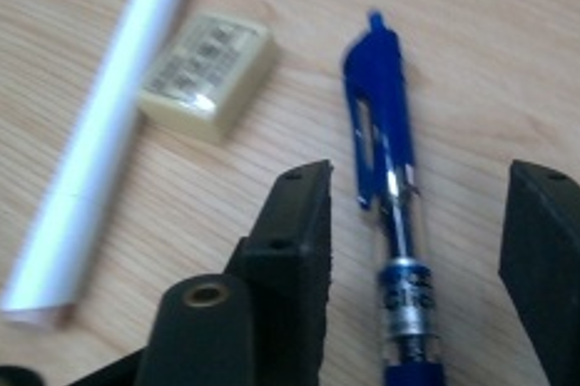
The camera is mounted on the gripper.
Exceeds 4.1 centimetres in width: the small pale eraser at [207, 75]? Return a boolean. false
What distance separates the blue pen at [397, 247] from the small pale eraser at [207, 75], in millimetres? about 64 millimetres
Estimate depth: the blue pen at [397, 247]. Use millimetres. about 114 millimetres
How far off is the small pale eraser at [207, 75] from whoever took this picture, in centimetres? about 13.3 centimetres
